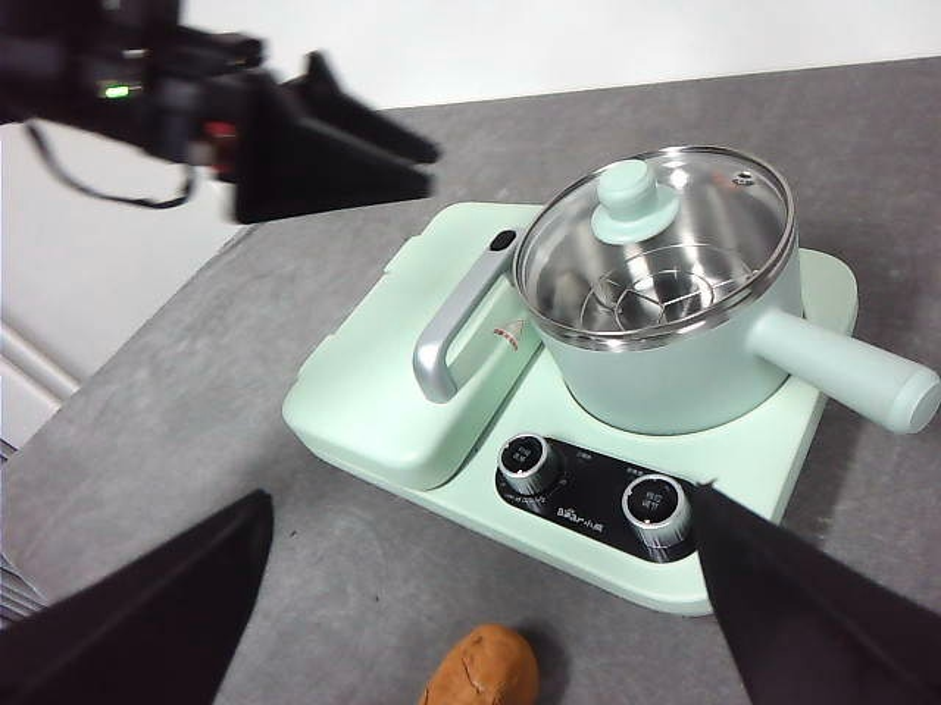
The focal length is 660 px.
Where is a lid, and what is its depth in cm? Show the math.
Location: (641, 257)
Edge pixels: (523, 296), (790, 196)
Size in pixels = sqrt((790 - 523)^2 + (296 - 196)^2) = 285 px
Actual size ≈ 15.0 cm
Distance = focal length * actual size / size in pixels = 660 * 15.0 / 285 = 34.7 cm
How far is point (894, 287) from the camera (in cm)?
45.9
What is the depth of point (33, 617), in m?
0.08
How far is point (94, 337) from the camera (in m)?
1.45
